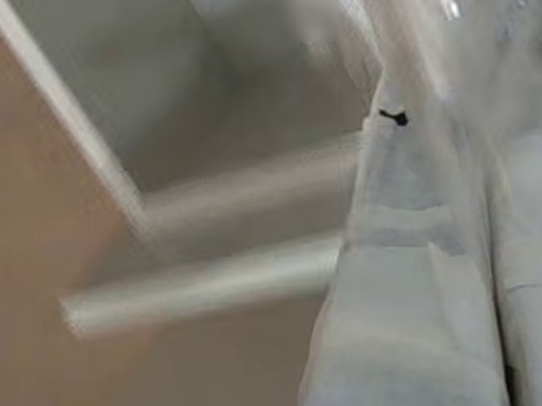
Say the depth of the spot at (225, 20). 0.607 metres
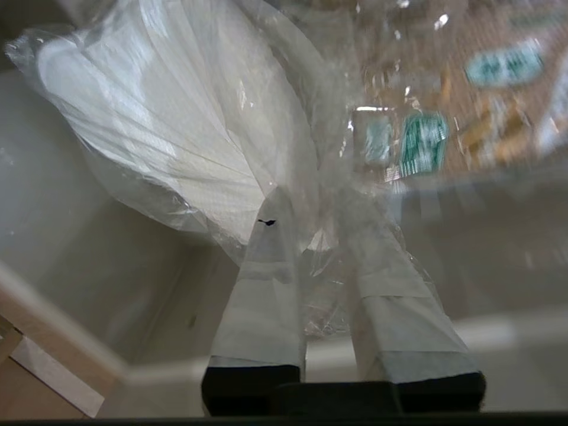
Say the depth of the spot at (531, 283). 0.224 metres
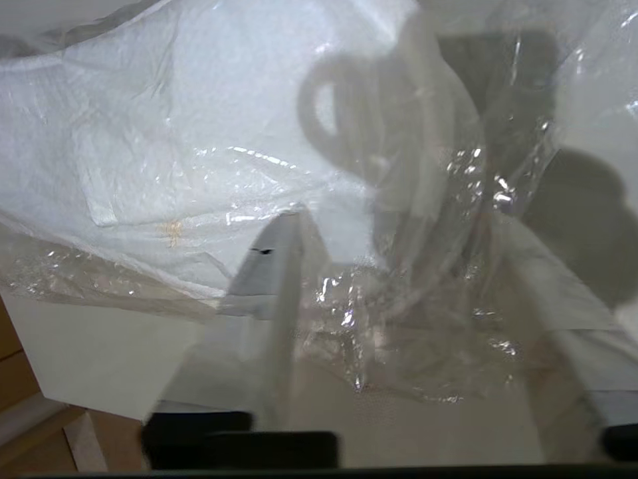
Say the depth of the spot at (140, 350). 0.294 metres
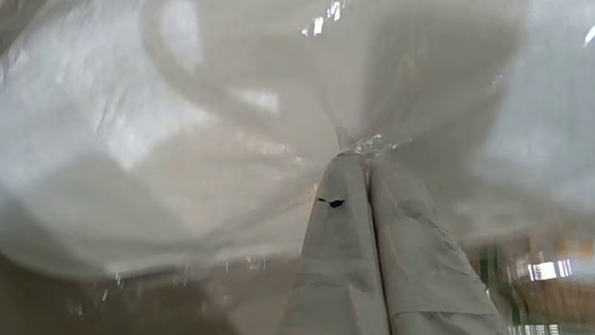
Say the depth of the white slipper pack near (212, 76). 0.198 metres
